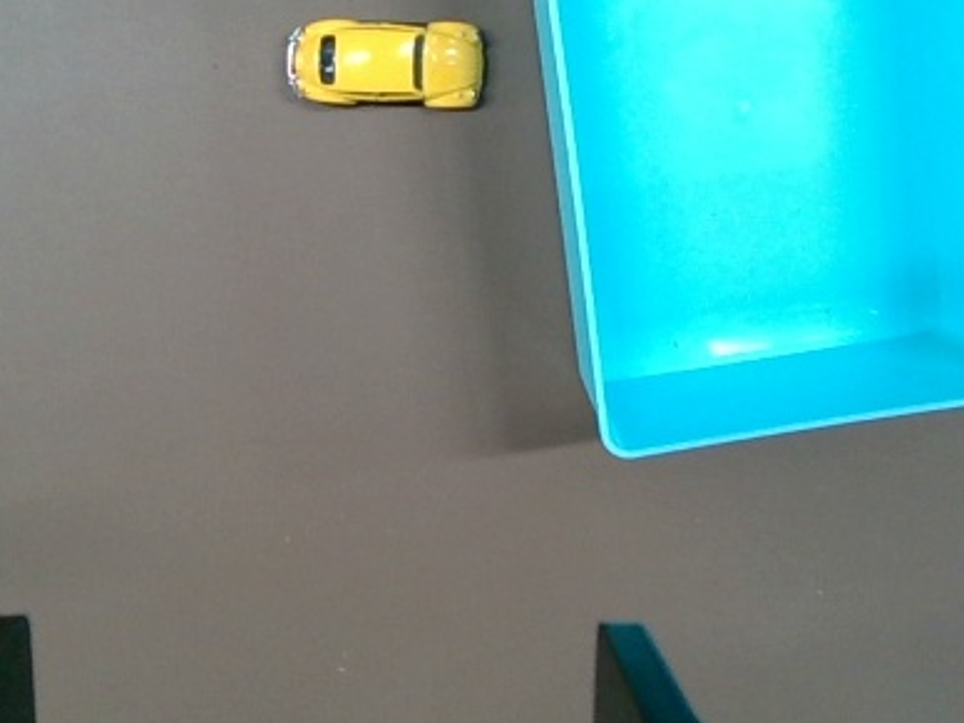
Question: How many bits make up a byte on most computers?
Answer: Eight bits.

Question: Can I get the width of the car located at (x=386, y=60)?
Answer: About 4.3 cm.

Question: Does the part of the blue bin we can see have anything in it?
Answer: No, it looks empty.

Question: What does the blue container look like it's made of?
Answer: Plastic, it seems.

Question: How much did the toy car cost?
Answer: I can't tell its price from the photo.

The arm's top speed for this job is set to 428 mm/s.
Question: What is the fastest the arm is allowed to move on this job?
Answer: The arm's top speed is set to 428 mm/s.

